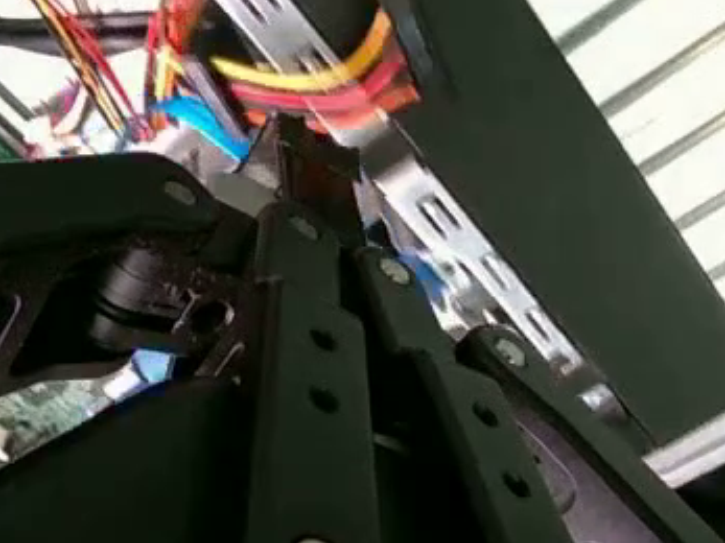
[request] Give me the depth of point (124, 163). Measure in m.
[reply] 0.108 m
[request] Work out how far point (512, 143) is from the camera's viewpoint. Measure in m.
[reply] 0.188 m
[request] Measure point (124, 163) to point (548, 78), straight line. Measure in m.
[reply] 0.105 m
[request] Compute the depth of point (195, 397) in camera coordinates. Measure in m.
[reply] 0.084 m
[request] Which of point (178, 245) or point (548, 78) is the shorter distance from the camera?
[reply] point (178, 245)
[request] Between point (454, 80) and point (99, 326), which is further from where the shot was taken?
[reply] point (454, 80)
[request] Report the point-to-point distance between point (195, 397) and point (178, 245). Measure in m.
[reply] 0.028 m
